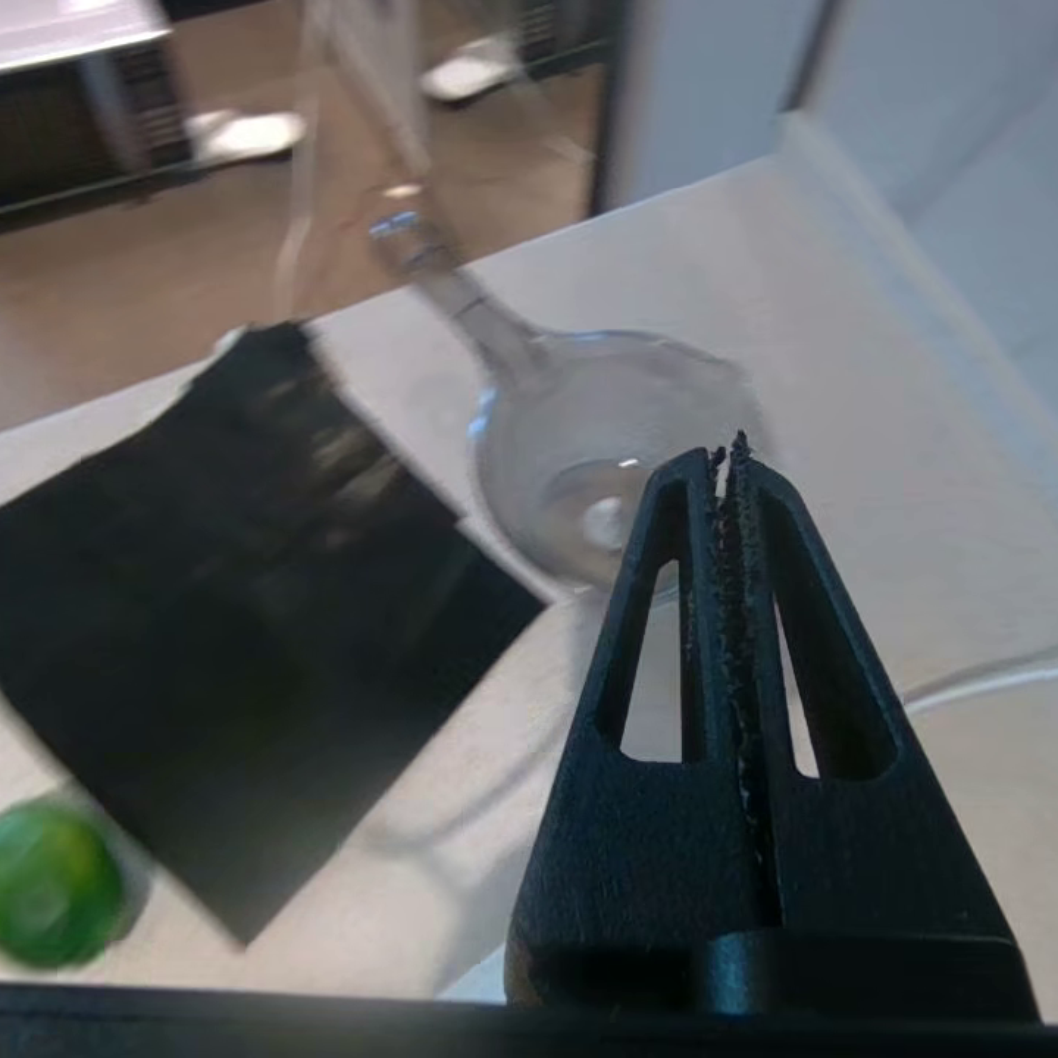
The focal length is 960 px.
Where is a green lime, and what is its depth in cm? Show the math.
Pixel: (46, 883)
Endpoints: (6, 808), (79, 961)
Apparent span = √((79 − 6)² + (961 − 808)²) = 170 px
Physical span ≈ 7.8 cm
Distance from the camera = focal length × physical span / apparent span = 960 × 7.8 / 170 = 44.0 cm
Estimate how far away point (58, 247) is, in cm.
158.7
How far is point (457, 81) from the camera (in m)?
1.791
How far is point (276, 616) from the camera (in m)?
0.526
